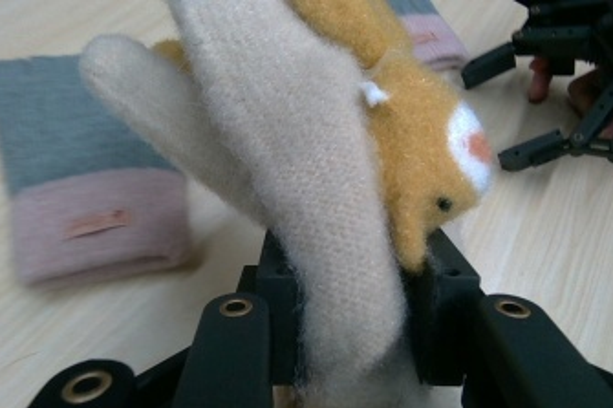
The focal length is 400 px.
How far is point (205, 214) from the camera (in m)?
0.227
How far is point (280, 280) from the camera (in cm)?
8.0
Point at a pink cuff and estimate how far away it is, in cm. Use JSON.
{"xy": [99, 224], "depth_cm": 19.0}
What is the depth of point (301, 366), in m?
0.086
